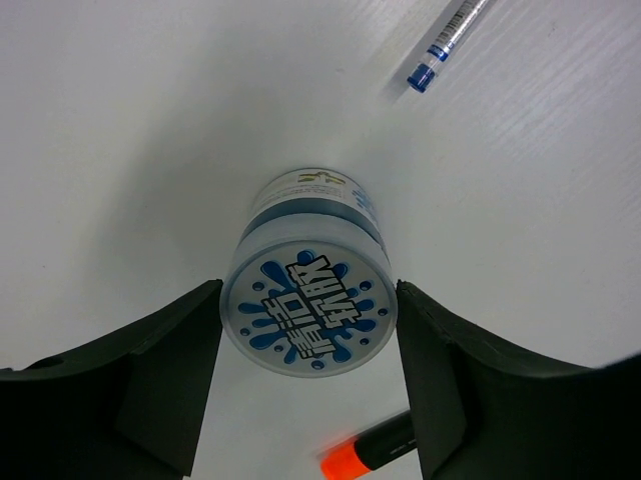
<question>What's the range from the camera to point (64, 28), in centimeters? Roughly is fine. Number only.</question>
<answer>16</answer>
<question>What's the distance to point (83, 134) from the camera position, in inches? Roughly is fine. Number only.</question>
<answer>7</answer>
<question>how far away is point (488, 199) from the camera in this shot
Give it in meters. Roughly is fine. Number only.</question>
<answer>0.19</answer>
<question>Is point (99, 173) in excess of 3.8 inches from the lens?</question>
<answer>Yes</answer>
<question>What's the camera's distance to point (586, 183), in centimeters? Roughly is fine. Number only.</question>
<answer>19</answer>
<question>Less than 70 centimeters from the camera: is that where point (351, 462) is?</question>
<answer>Yes</answer>
